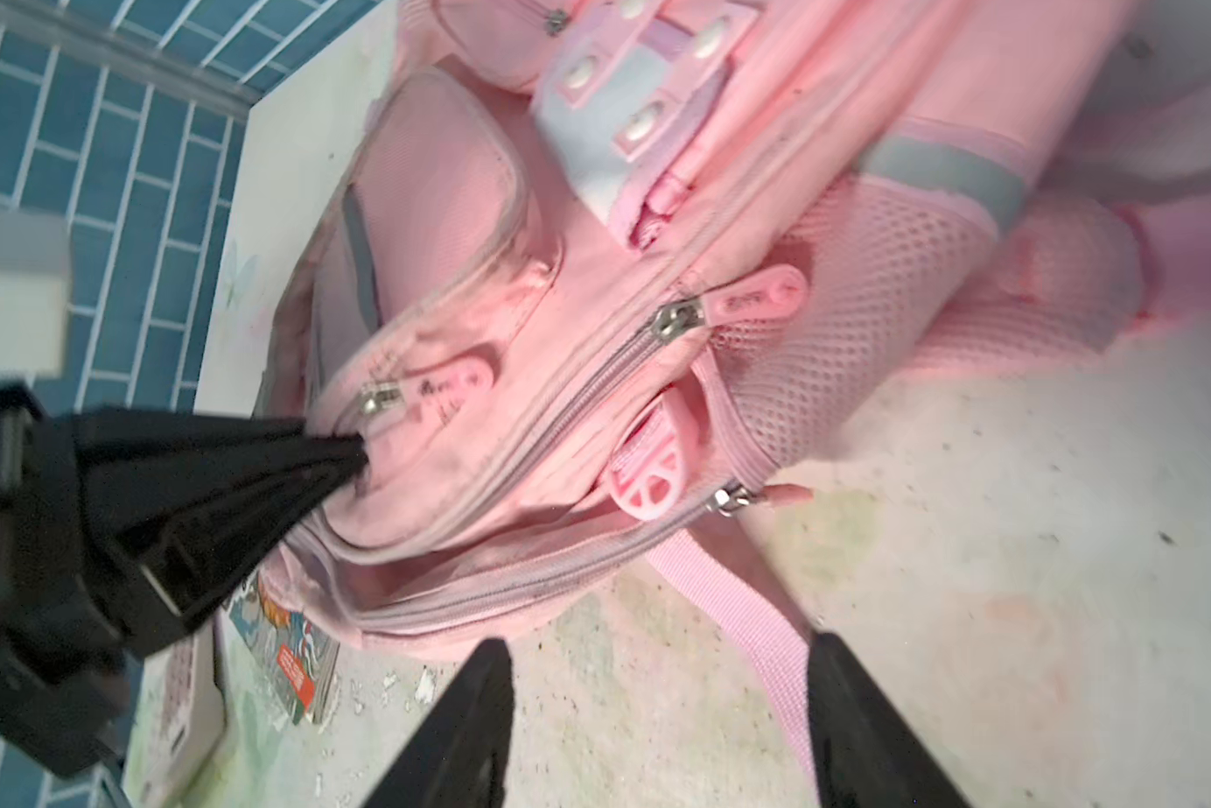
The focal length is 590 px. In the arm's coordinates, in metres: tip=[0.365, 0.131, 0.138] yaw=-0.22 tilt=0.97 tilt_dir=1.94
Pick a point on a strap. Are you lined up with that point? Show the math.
Strap: pixel (736, 593)
Where the gripper would land if lowered straight down: (891, 591)
Offset right in the image ≈ -0.052 m
Offset up in the image ≈ -0.004 m
Image right, in the arm's axes = (cos(yaw), sin(yaw)) = (cos(-0.22), sin(-0.22)) = (0.976, -0.218)
Image up, in the arm's axes = (-sin(yaw), cos(yaw)) = (0.218, 0.976)
Move = offset right × image right + offset up × image up = -0.052 × (0.976, -0.218) + (-0.004) × (0.218, 0.976) = (-0.052, 0.007) m
Goal = tip + move = (0.365, 0.131) + (-0.052, 0.007) = (0.313, 0.138) m
Length of the move = √((-0.052)² + 0.007²) = 0.052 m
Lined up (within 0.02 m)? 0.052 ≥ 0.02, so no
